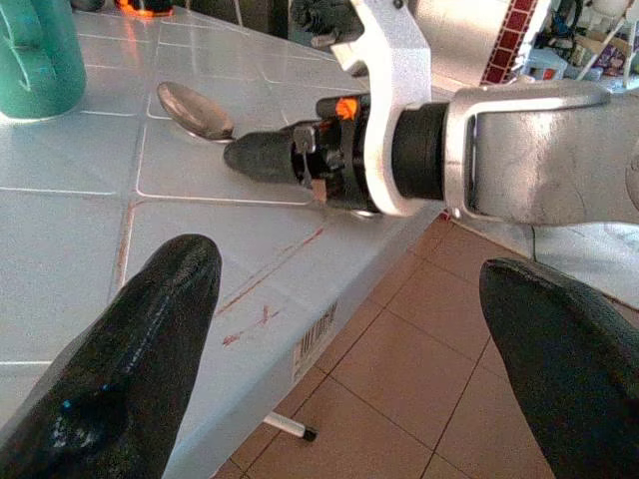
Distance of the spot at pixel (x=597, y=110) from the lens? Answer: approximately 5.5 inches
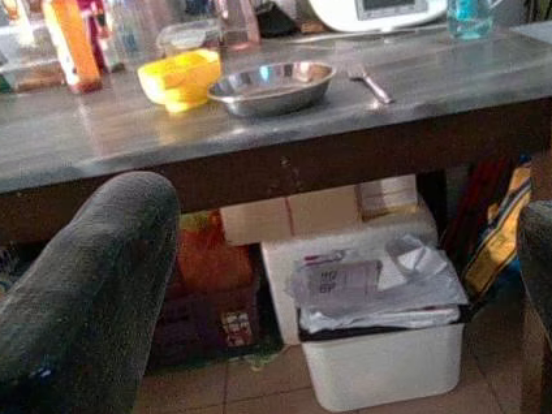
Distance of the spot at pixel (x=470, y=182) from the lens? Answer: approximately 49.0 inches
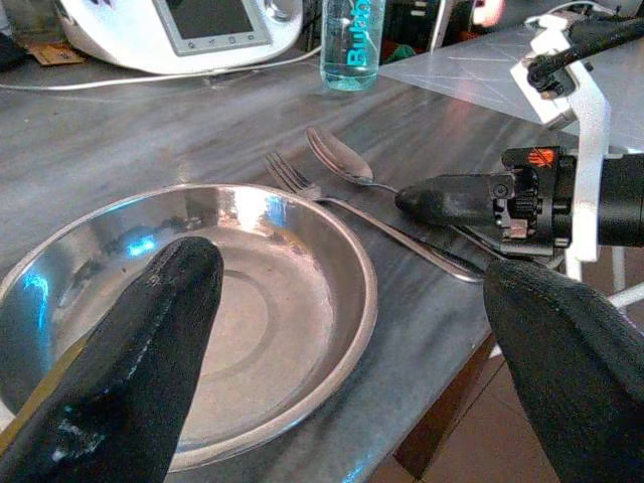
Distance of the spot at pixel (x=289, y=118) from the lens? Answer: approximately 16.4 inches
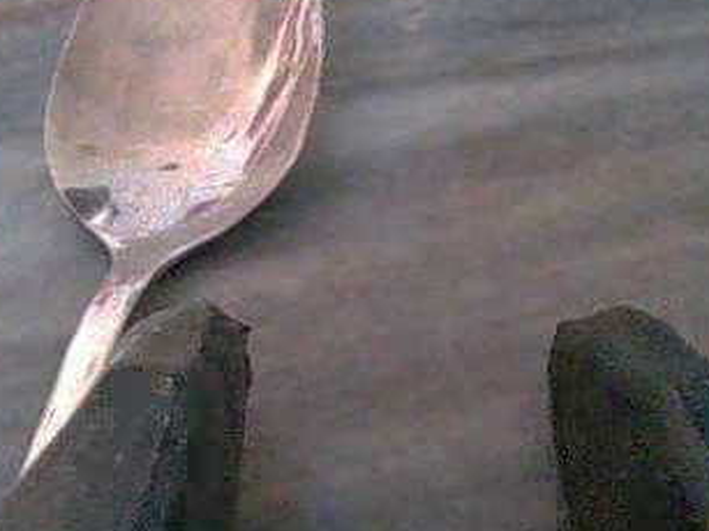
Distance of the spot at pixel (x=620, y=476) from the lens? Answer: approximately 3.4 inches
